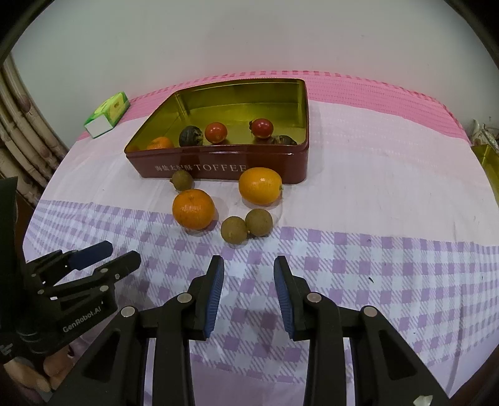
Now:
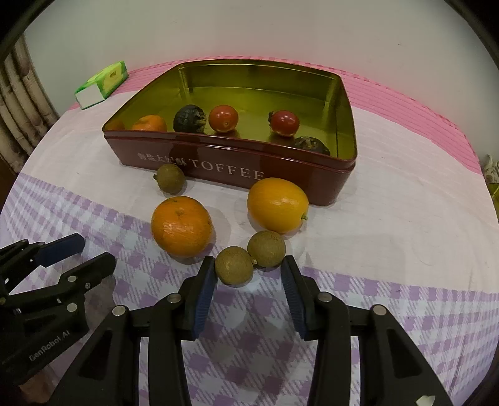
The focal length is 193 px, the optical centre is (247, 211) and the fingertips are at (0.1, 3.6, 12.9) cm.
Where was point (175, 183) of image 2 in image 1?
[186, 183]
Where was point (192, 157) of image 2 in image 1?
[196, 163]
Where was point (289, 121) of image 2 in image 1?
[264, 127]
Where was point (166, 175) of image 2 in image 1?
[178, 178]
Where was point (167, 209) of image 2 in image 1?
[182, 197]
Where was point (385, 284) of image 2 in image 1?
[354, 235]
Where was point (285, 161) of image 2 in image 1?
[263, 155]
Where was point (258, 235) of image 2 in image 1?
[249, 213]
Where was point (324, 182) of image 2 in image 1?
[294, 166]
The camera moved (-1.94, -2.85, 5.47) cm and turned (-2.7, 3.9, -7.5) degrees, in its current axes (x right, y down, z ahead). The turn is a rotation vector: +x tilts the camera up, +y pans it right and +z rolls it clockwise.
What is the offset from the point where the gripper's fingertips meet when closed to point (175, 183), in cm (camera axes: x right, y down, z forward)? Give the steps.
In image 1: (186, 183)
Lens distortion: small
With the camera's turn undone = (186, 183) rotated by (2.7, -3.9, 7.5) degrees = (176, 164)
Disparity in y = 164 - 183 = -19 px
Pixels from centre = 164 - 211 = -47 px
Depth = (focal length × move down - pixels from centre × move ahead) / disparity = (193 × (-2.85) - (-47) × 5.47) / (-19) = (-550.05 - (-257.09)) / (-19) = -292.96 / (-19) = 15.4 cm
Right of the camera ≈ -6.1 cm
Down from the camera ≈ -2.4 cm
From the fingertips = (right, down, depth) - fingertips = (-6.1, -2.4, 15.4) - (0.1, 3.6, 12.9) = (-6.2, -6.0, 2.5) cm
Between the fingers? no
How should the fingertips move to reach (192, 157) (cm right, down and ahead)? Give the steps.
In image 1: (196, 163)
Lens distortion: too large to triangulate
Depth ≈ 13.9 cm
Right of the camera ≈ -4.2 cm
Down from the camera ≈ -4.1 cm
From the fingertips = (right, down, depth) - fingertips = (-4.2, -4.1, 13.9) - (0.1, 3.6, 12.9) = (-4.3, -7.7, 1.0) cm
Between the fingers? no
